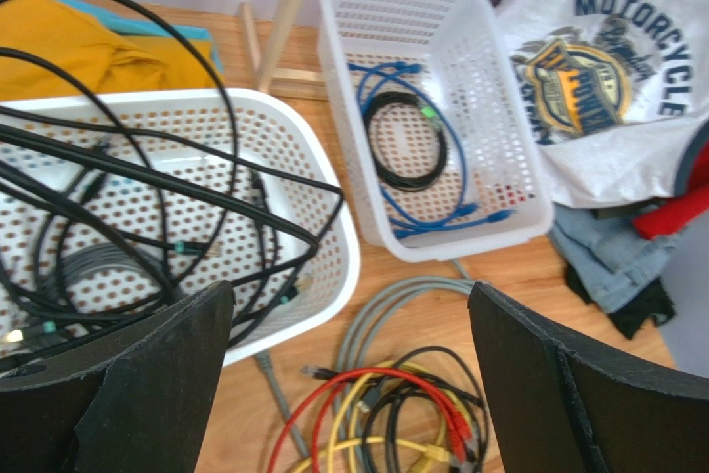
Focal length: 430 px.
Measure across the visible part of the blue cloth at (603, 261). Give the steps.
Real size ≈ 17.2 cm
Opposite edges: (556, 248), (658, 276)
Apparent size = √((658 − 556)² + (276 − 248)²) = 106 px
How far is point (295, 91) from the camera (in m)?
0.562
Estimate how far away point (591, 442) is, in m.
0.073
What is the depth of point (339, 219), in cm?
42.1
